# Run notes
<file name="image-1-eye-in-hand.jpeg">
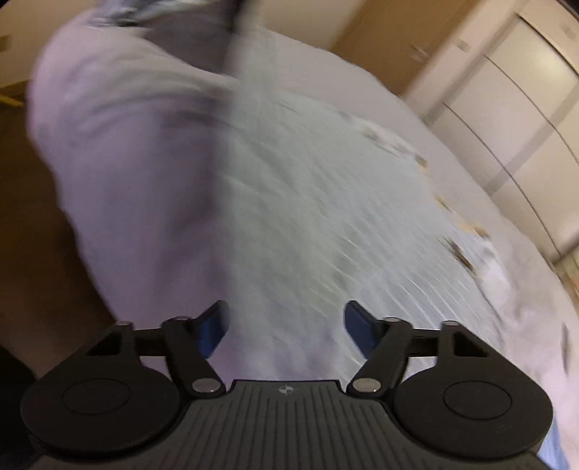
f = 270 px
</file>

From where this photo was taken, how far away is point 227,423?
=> Roughly 4 cm.
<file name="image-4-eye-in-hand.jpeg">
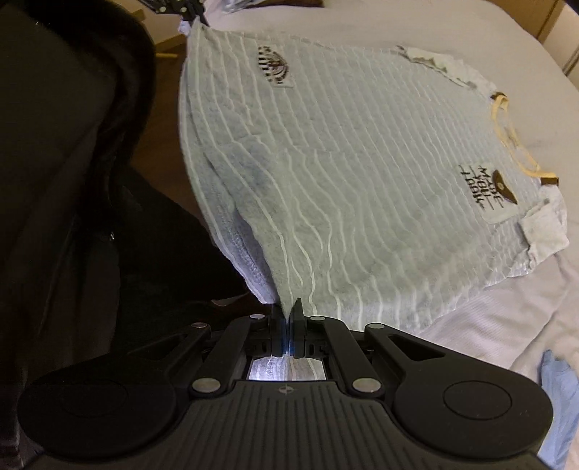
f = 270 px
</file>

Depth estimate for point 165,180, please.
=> Roughly 113 cm.
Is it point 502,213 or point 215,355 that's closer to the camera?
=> Point 215,355.
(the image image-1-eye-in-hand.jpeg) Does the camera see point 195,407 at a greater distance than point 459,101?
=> No.
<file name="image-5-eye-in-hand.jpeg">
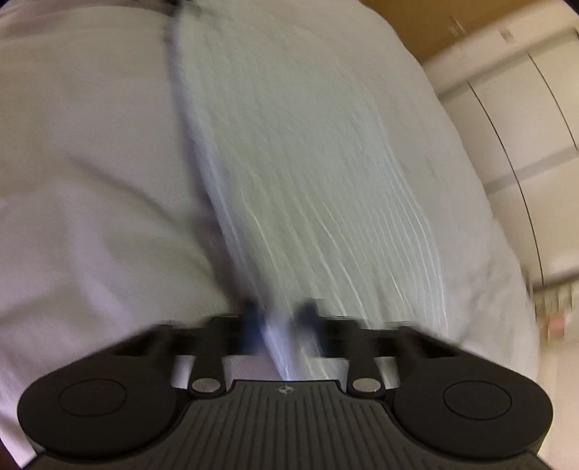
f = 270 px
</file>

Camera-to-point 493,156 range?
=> Roughly 131 cm.
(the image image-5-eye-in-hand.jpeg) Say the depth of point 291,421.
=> Roughly 5 cm.
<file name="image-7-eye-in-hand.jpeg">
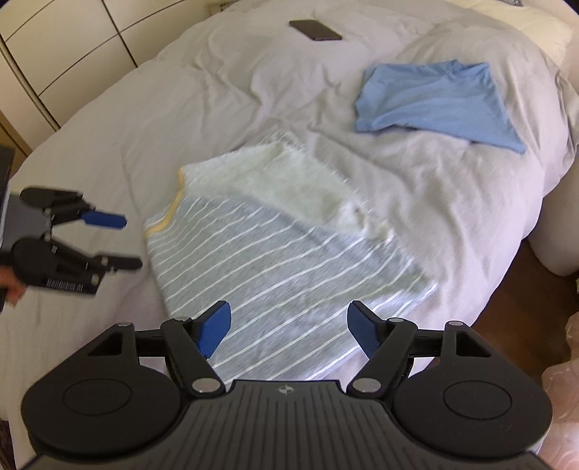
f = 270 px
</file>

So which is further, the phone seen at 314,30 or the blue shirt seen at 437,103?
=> The phone.
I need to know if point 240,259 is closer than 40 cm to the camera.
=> Yes.
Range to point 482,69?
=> Roughly 33 cm.
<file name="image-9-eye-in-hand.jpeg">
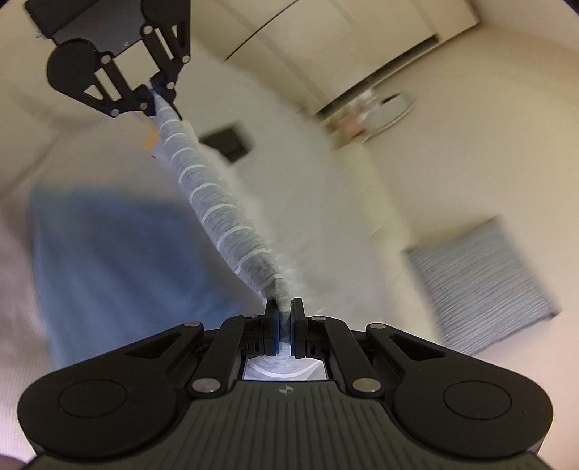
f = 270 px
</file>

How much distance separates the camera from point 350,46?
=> Roughly 168 cm.
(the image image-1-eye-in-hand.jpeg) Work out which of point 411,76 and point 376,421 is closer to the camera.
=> Point 376,421.
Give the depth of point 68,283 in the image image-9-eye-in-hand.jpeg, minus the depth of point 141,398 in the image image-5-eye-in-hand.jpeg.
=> 15 cm.
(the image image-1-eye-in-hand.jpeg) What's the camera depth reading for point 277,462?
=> Roughly 4 cm.
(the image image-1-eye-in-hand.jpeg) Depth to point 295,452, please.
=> Roughly 4 cm.
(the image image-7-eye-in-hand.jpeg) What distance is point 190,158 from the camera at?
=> Roughly 43 cm.
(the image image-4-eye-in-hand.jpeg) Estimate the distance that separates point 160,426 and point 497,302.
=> Roughly 34 cm.
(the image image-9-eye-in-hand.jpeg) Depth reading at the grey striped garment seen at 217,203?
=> Roughly 14 cm.
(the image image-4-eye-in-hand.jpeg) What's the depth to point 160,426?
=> Roughly 4 cm.
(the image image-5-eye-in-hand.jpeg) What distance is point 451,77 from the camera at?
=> Roughly 128 cm.
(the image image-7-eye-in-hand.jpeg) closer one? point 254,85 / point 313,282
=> Point 313,282.
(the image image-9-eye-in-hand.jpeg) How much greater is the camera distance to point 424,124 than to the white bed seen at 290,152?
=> Roughly 60 cm.
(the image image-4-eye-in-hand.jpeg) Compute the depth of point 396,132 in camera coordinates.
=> Roughly 30 cm.
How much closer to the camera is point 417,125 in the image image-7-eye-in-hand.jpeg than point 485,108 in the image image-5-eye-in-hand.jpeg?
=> 90 cm.
